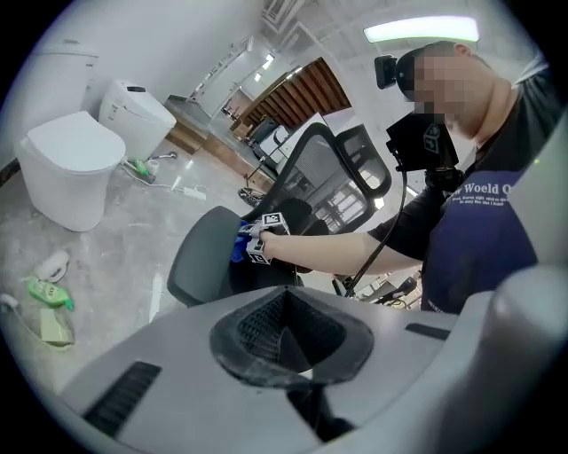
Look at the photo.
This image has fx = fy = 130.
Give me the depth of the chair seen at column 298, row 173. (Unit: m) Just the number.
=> 0.465
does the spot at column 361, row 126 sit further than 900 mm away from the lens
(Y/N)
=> N
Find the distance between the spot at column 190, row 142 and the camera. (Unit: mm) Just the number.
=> 1441
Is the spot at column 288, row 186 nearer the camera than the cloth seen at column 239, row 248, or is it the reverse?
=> cloth seen at column 239, row 248
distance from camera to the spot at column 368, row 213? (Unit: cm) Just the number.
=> 62.0
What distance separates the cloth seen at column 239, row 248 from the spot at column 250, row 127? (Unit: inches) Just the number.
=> 151.0
